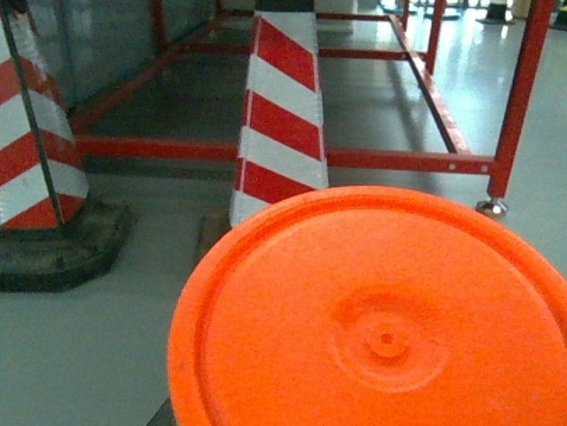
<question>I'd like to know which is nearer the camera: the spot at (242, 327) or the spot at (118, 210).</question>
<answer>spot at (242, 327)</answer>
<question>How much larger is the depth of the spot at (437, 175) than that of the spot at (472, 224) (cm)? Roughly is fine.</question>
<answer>163</answer>
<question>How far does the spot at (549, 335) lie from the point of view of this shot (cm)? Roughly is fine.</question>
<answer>6</answer>
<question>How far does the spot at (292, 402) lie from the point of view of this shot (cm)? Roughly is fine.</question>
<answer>6</answer>
